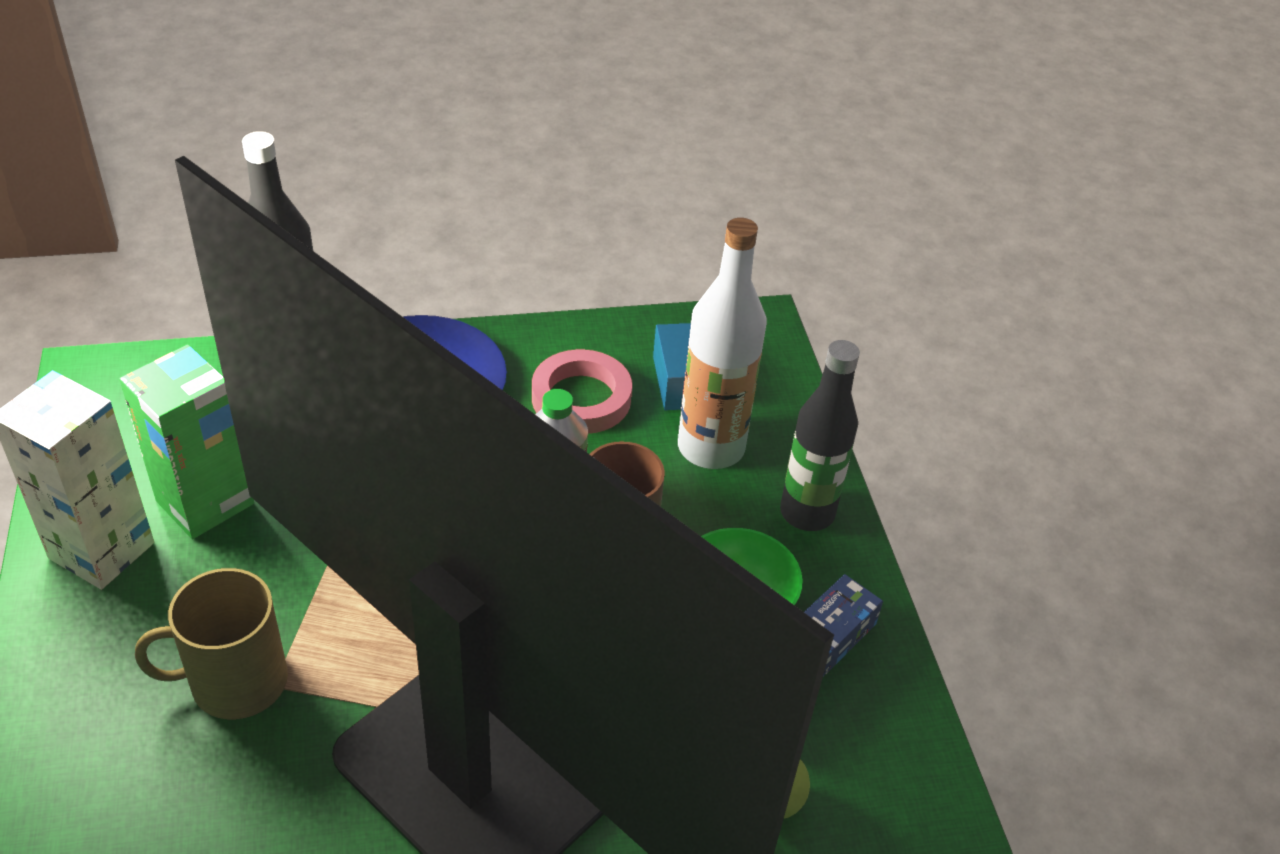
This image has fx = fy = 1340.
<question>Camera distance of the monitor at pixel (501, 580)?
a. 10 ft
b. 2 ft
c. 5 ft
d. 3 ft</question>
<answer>d</answer>
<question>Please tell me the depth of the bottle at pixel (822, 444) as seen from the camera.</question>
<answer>4 ft</answer>
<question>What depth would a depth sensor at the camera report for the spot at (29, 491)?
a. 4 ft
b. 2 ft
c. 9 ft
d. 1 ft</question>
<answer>a</answer>
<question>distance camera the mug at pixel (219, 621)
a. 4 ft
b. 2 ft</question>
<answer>a</answer>
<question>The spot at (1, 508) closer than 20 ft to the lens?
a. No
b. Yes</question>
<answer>b</answer>
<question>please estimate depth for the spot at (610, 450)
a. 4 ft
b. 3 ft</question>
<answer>a</answer>
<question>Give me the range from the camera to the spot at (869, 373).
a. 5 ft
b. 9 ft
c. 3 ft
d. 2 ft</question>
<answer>b</answer>
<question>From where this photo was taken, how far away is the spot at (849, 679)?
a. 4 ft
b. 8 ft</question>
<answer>a</answer>
